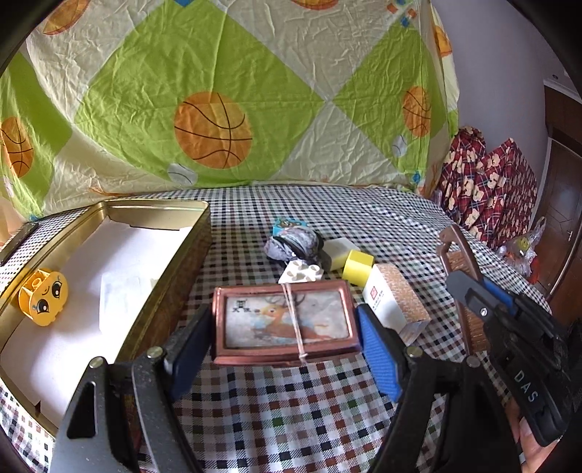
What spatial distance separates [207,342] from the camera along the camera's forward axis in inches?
3.76

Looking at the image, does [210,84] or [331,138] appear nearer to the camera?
[210,84]

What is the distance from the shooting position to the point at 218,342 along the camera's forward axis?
0.094 m

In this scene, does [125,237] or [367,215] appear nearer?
[125,237]

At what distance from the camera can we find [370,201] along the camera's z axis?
0.473m

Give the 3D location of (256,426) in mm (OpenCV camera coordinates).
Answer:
(-17, 112, 106)

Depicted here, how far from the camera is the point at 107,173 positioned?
1.111 ft

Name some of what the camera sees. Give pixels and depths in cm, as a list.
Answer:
- deer-picture box (286, 320): 10.3 cm
- gold tin (174, 262): 16.5 cm
- checked cloth (291, 418): 11.3 cm
- basketball-print sheet (218, 108): 34.4 cm

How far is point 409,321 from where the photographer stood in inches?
5.51

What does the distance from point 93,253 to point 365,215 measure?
461mm

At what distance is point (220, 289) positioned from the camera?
0.111 metres

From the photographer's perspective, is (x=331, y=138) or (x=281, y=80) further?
(x=331, y=138)

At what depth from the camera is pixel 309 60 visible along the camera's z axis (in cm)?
33.6

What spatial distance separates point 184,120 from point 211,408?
43.0 centimetres

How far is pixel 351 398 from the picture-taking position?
12.7 centimetres

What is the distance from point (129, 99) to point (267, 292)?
433mm

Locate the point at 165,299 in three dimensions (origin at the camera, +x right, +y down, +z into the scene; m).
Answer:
(-0.088, 0.038, 0.145)

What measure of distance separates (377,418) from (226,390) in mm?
108
